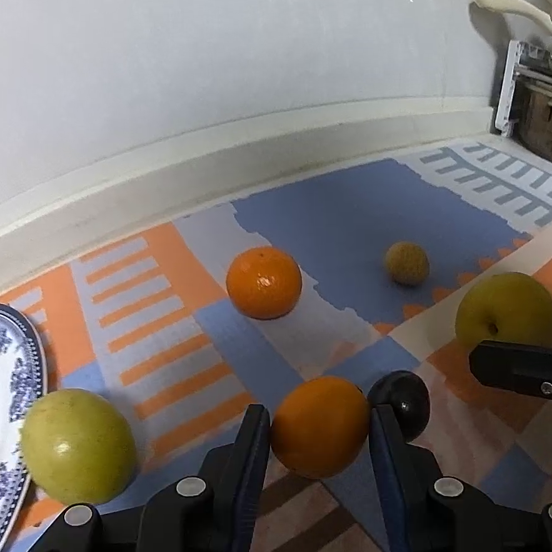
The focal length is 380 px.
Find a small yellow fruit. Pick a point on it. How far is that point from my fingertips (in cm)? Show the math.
Where the fingertips would meet: at (317, 418), depth ~ 13.1 cm
Small yellow fruit: at (406, 264), depth ~ 22.1 cm
Ahead = object depth - fingertip depth = 22.1 - 13.1 = 9.0 cm
Right of the fingertips ~ 5.2 cm
Down from the fingertips ~ -6.7 cm
Straight-line distance = sqrt(ahead**2 + right**2 + down**2) = sqrt(9.0**2 + 5.2**2 + (-6.7)**2) = 12.4 cm
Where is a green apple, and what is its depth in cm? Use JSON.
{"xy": [78, 447], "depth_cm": 11.2}
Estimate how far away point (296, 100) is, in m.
0.327
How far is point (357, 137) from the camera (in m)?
0.382
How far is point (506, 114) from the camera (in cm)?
49.0
